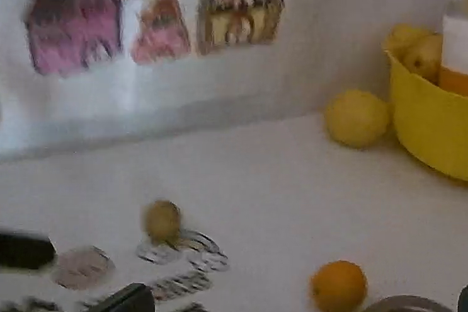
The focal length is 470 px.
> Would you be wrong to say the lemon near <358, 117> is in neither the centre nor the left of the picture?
no
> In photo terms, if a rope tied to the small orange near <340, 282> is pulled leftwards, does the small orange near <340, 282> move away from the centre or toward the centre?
toward the centre
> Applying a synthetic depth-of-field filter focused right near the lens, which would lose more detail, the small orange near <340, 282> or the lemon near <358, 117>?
the lemon
